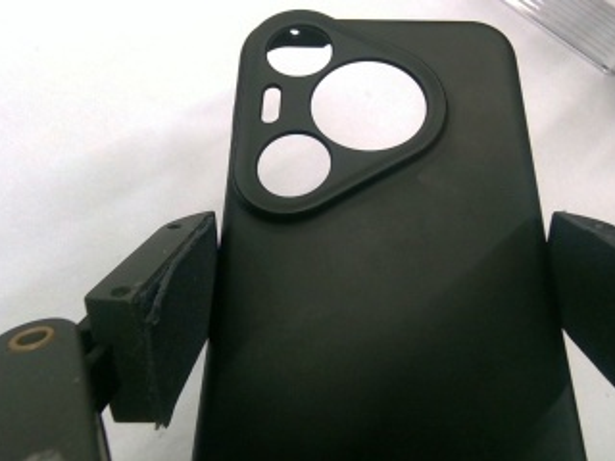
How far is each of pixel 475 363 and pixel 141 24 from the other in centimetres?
23.8

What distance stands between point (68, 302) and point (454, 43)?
0.501 ft

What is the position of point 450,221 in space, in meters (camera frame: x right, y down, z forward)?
(0.031, -0.002, 0.089)

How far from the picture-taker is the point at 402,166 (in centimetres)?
9.3

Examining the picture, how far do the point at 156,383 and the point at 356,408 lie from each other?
37 millimetres

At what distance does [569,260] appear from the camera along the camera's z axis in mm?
80

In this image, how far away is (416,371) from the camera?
0.262ft

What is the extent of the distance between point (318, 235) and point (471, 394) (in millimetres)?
44

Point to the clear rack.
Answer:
(604,29)

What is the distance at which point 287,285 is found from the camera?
0.290ft

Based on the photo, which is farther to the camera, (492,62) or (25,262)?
(25,262)

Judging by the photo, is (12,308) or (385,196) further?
(12,308)

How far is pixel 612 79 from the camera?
280 millimetres

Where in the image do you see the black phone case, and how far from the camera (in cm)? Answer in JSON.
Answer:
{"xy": [383, 289], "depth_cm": 8.6}

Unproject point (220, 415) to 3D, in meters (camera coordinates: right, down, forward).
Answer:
(-0.017, 0.036, 0.082)

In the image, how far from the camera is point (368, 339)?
0.08 meters

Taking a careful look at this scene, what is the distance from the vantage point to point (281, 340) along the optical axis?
0.09 m

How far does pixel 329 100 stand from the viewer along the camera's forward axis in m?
0.23

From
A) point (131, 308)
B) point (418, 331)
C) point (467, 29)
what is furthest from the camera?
point (467, 29)
